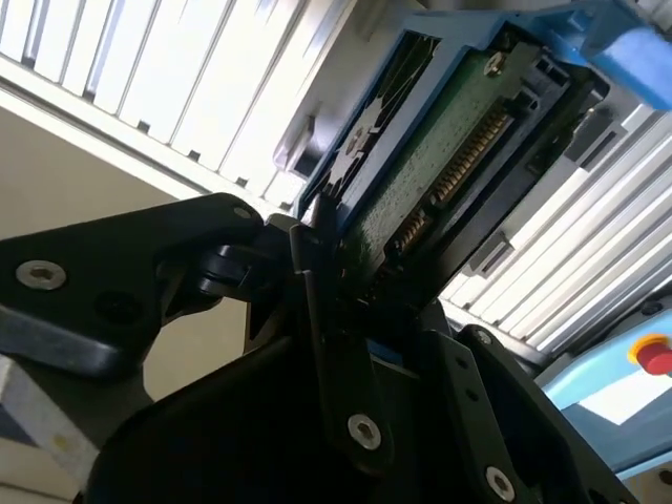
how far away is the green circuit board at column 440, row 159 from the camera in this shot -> Close to 10.5 centimeters.
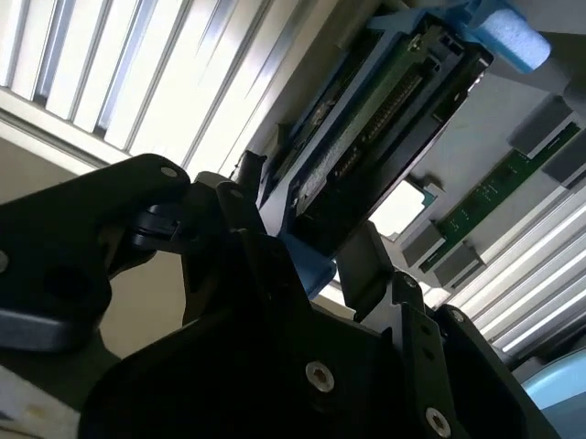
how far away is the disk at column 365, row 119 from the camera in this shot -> Close to 9.9 centimeters.
